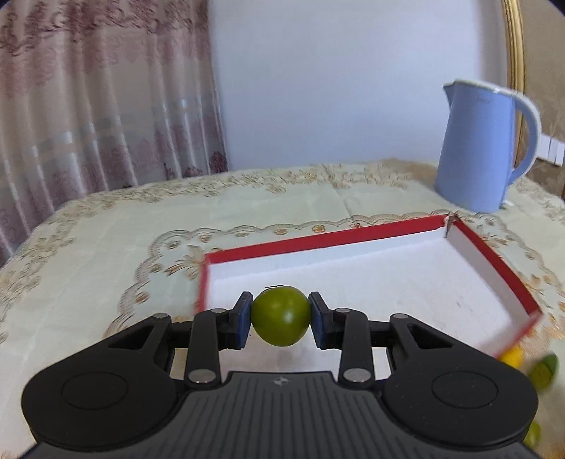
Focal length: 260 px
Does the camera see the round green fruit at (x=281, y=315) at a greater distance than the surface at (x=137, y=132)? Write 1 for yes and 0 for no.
0

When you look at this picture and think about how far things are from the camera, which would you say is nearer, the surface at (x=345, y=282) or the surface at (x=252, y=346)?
The nearer one is the surface at (x=252, y=346).

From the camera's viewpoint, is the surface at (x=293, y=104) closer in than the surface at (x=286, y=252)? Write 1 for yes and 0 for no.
0

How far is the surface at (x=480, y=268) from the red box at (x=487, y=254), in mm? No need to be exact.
About 20 mm apart.

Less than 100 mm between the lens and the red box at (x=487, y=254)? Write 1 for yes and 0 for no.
0

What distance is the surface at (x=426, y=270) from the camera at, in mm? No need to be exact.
Approximately 273 mm.

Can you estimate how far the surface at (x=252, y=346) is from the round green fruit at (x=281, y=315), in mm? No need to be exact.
It comes to 107 mm.

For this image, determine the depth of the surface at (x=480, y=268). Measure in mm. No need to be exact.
The surface at (x=480, y=268) sits about 251 mm away.

